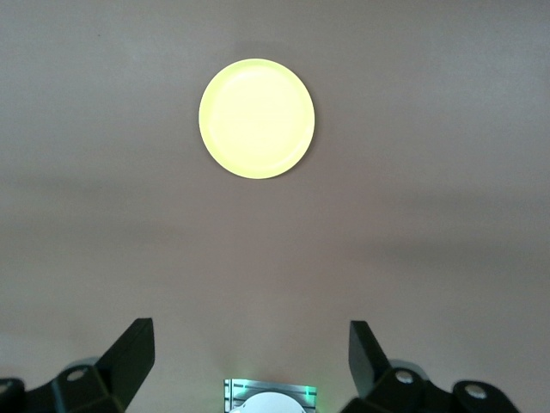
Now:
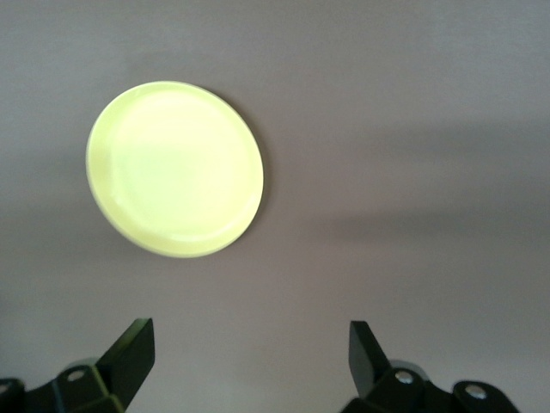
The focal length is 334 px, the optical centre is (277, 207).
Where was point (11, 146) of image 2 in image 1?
[147, 91]
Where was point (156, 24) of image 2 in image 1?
[260, 24]
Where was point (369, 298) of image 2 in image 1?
[372, 224]
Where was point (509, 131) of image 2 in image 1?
[470, 115]
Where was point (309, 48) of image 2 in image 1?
[353, 50]
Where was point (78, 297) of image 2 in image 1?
[166, 205]
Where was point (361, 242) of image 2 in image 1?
[370, 181]
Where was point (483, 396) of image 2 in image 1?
on the gripper
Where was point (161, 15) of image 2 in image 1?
[264, 19]
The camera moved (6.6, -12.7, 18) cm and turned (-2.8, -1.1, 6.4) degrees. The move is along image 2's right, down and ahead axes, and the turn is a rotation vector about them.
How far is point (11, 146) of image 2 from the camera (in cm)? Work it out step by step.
Match in image 1: (147, 91)
Lens distortion: small
Corrected for the turn = (147, 91) rotated by (2.8, 1.1, -6.4) degrees = (139, 89)
Disparity in x = 139 - 11 = 128 px
Pixels from centre = 139 - 277 = -138 px
Depth = (focal length * move right - pixels from centre * move ahead) / disparity = (334 * 6.6 - (-138) * 18) / 128 = (2204.4 - (-2484)) / 128 = 4688.4 / 128 = 36.6 cm
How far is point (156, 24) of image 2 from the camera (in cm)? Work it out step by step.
Match in image 1: (260, 24)
Lens distortion: small
Corrected for the turn = (260, 24) rotated by (2.8, 1.1, -6.4) degrees = (244, 5)
Disparity in x = 244 - 156 = 88 px
Pixels from centre = 244 - 277 = -33 px
Depth = (focal length * move right - pixels from centre * move ahead) / disparity = (334 * 6.6 - (-33) * 18) / 88 = (2204.4 - (-594)) / 88 = 2798.4 / 88 = 31.8 cm
